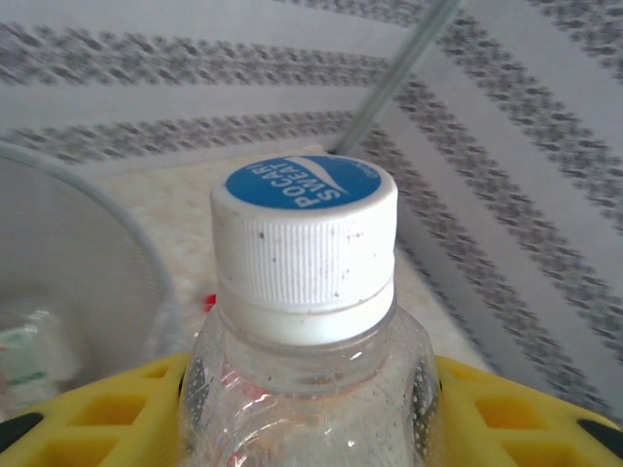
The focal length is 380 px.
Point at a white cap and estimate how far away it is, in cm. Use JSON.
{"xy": [304, 226], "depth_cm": 5.1}
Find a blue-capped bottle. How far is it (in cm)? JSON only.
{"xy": [310, 374], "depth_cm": 5.8}
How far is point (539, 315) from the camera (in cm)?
70.3
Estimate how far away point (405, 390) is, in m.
0.063
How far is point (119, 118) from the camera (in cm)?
51.6
